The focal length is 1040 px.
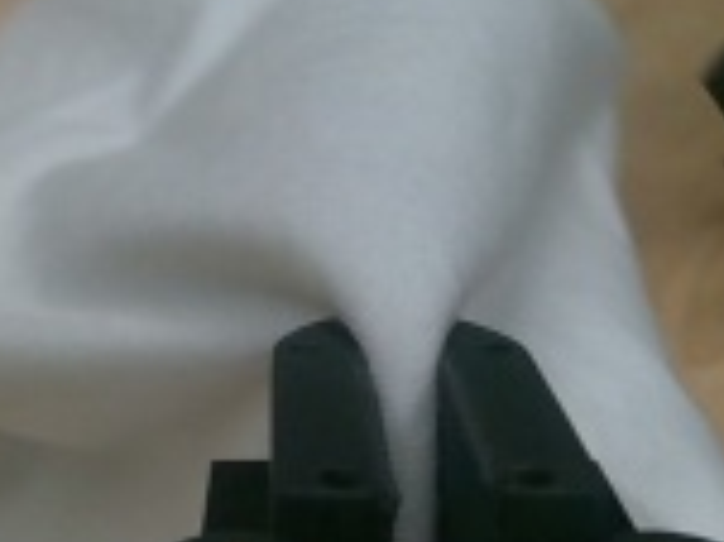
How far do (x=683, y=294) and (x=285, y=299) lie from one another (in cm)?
15.3

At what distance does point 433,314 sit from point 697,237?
17.2 centimetres

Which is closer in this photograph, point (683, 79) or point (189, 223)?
point (189, 223)

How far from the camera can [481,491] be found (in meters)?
0.080

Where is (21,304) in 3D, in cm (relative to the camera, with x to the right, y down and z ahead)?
(-4.6, 0.4, 13.6)

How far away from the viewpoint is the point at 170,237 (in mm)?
126

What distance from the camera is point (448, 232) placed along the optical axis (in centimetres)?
11.3

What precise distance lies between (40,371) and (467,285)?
0.188 feet

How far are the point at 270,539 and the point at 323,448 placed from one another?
0.010 m

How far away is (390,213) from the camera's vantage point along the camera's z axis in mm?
112

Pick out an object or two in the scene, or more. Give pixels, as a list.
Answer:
- cloth [227, 175]

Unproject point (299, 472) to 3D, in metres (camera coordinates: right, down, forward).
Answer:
(-0.005, 0.015, 0.077)

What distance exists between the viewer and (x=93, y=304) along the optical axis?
0.439 feet

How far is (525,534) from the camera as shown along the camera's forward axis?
76 millimetres

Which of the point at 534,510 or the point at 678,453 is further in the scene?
the point at 678,453

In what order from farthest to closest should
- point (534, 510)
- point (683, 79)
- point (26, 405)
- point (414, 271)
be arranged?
1. point (683, 79)
2. point (26, 405)
3. point (414, 271)
4. point (534, 510)

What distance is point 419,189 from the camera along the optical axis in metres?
0.116

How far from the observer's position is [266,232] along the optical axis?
115 mm
